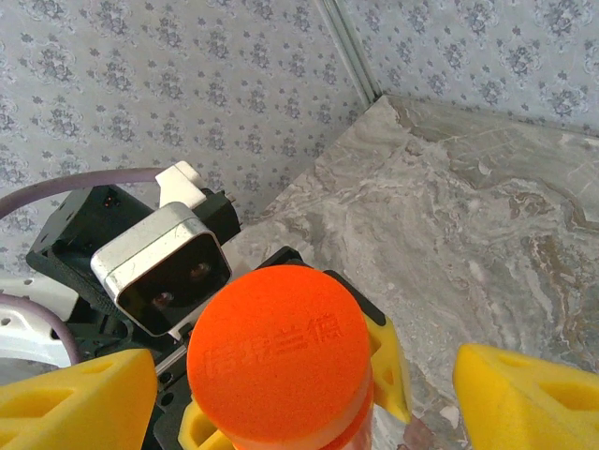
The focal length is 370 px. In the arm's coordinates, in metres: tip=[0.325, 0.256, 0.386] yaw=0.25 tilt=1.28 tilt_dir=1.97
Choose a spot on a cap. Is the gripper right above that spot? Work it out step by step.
Cap: pixel (276, 352)
Going straight down, the gripper lands at: (304, 364)
Gap right in the image ≈ -0.004 m
Gap up in the image ≈ 0.001 m
Image right, in the arm's axes = (cos(yaw), sin(yaw)) = (cos(0.25), sin(0.25)) = (0.969, 0.247)
Image up, in the arm's axes = (-sin(yaw), cos(yaw)) = (-0.247, 0.969)
Move = gap right · image right + gap up · image up = -0.004 · (0.969, 0.247) + 0.001 · (-0.247, 0.969) = (-0.004, 0.000) m
Target = tip + move = (0.325, 0.256) + (-0.004, 0.000) = (0.321, 0.256) m
Length of the move = √((-0.004)² + 0.000²) = 0.004 m
Lined up (within 0.02 m)? 0.004 < 0.02, so yes
